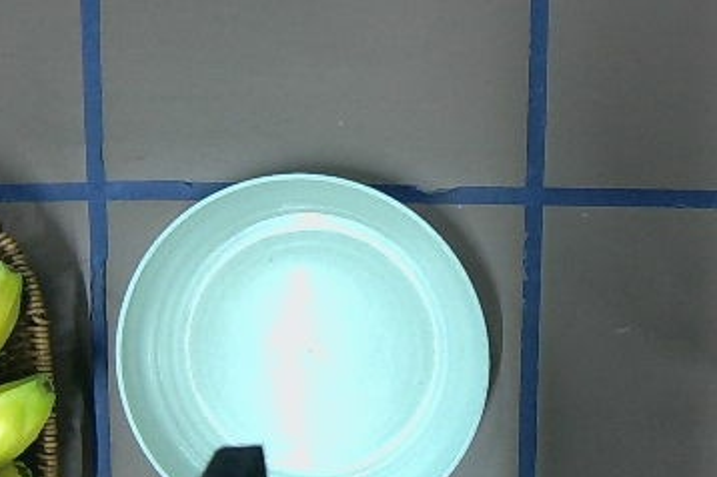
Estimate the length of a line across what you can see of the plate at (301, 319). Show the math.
Physical size ≈ 19.9 cm
Opposite edges: (135, 277), (475, 432)
Apparent size = sqrt((475 - 135)^2 + (432 - 277)^2) = 374 px
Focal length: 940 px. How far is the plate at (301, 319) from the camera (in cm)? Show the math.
Depth = focal length * physical size / apparent size = 940 * 19.9 / 374 = 50.0 cm
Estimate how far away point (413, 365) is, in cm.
51.5
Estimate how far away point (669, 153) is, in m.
0.508
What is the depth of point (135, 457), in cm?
52.8
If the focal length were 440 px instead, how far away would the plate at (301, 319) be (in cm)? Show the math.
Depth = focal length * physical size / apparent size = 440 * 19.9 / 374 = 23.4 cm
